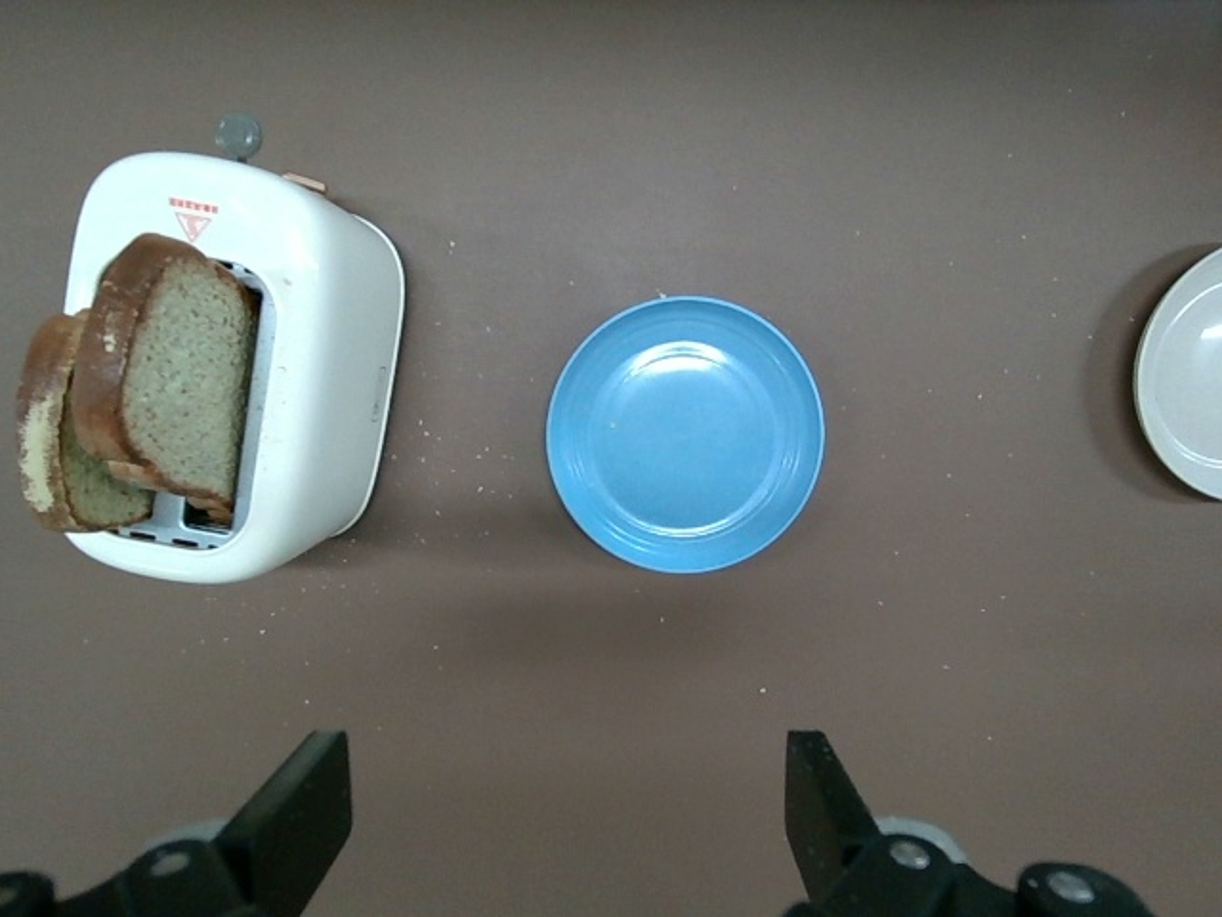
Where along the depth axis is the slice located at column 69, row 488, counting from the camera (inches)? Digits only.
12.6
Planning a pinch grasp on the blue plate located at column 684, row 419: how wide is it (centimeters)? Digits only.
19.6
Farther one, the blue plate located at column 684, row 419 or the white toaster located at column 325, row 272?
blue plate
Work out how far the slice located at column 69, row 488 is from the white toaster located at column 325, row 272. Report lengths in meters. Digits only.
0.154
